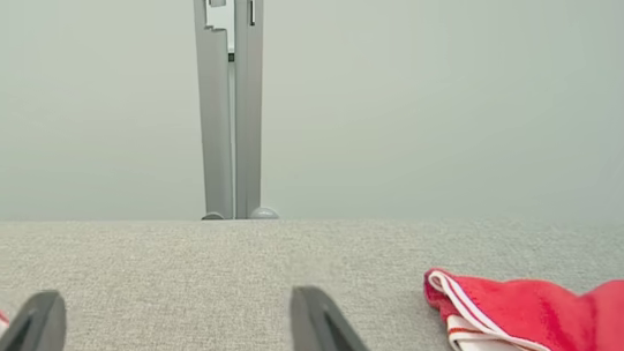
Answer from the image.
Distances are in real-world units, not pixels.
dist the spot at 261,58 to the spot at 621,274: 43.5 cm
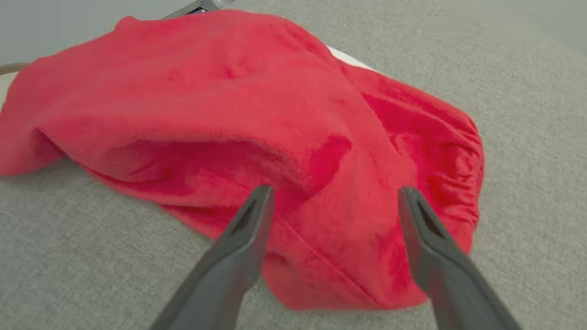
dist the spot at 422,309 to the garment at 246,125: 11.3 cm
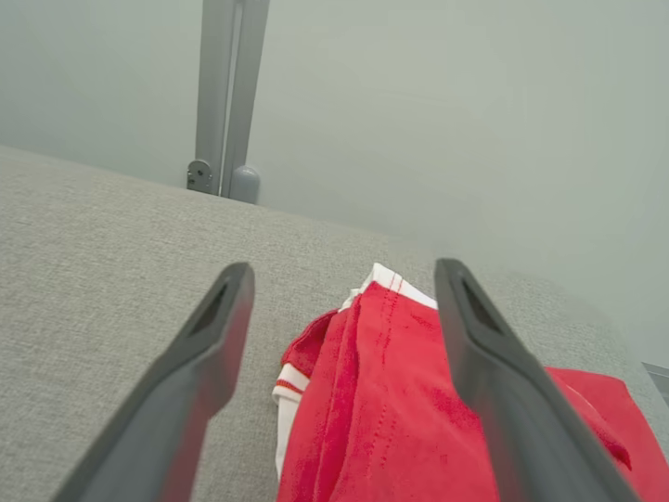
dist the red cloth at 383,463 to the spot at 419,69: 51.7 cm
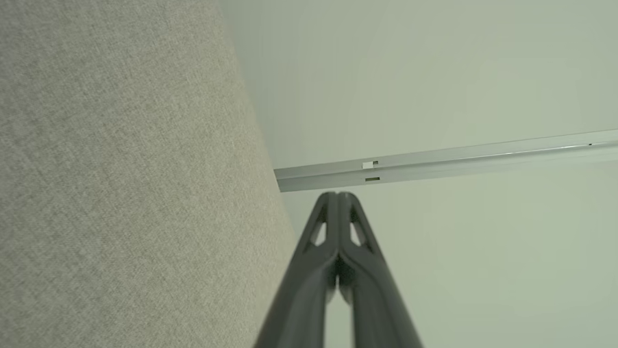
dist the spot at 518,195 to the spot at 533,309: 41.2 cm
